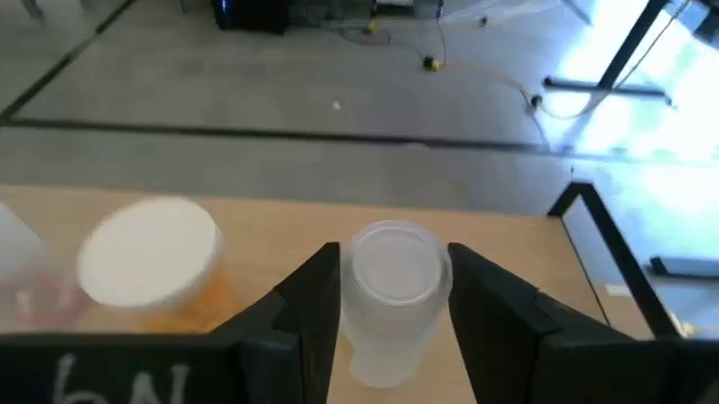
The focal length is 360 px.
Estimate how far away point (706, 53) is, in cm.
275.7
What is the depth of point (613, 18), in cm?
309.9
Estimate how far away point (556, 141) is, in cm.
193.5
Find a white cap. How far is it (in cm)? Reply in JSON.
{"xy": [153, 246], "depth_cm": 12.5}
